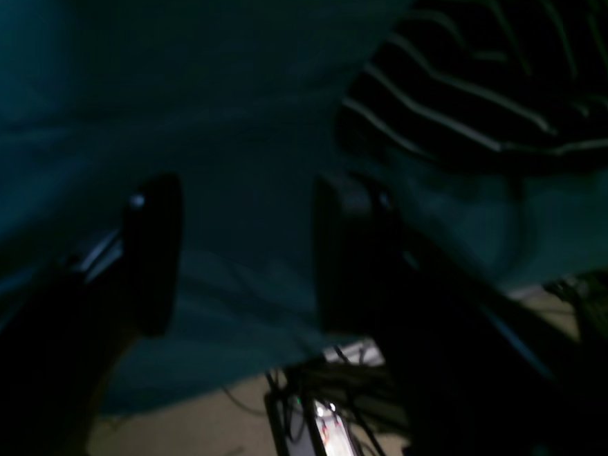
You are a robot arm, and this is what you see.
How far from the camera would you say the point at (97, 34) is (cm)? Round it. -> Around 28 cm.
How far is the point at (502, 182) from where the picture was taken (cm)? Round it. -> Around 30 cm.
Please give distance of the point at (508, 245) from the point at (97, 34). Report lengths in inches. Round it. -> Around 14 in.
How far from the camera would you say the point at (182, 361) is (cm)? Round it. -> Around 22 cm.
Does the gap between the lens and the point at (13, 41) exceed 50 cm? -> No.
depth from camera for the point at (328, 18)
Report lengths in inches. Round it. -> Around 13 in.
